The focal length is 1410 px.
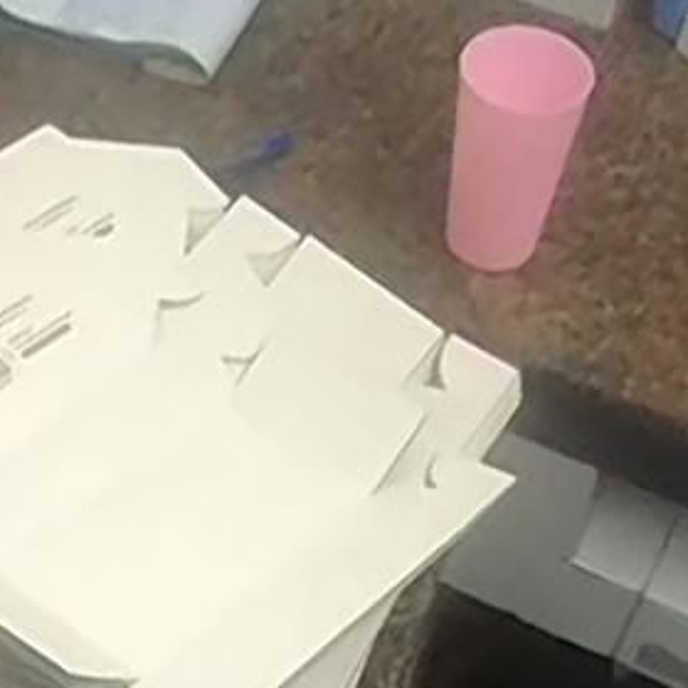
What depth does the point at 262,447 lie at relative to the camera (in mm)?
803

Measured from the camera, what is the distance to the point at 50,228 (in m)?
0.875

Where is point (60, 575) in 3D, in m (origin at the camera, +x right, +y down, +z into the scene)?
(-0.147, 0.120, 0.724)

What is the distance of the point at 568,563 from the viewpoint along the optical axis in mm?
1041

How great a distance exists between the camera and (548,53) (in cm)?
87.2

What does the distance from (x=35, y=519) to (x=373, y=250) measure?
0.333 meters

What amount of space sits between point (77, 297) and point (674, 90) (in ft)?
1.659

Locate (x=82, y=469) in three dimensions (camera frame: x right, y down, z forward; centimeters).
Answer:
(-14.5, 7.0, 77.9)

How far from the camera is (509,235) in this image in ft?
3.119

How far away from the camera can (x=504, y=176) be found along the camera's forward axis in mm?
922

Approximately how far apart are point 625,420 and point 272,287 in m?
0.243

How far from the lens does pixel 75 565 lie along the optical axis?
2.401 ft

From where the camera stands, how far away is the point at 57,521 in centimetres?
75.2

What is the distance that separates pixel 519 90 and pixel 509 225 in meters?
0.103

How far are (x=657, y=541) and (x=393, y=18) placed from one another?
0.452 metres

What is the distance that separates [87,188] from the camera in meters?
0.893

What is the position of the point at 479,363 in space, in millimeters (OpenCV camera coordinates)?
(77, 12, 810)
